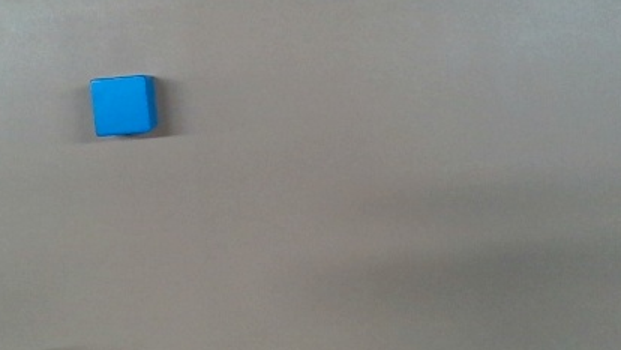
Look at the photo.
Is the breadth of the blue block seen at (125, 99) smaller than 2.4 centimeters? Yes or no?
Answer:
No.
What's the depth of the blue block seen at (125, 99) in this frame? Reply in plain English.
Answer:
From the lens, the blue block seen at (125, 99) is about 50.2 centimeters away.
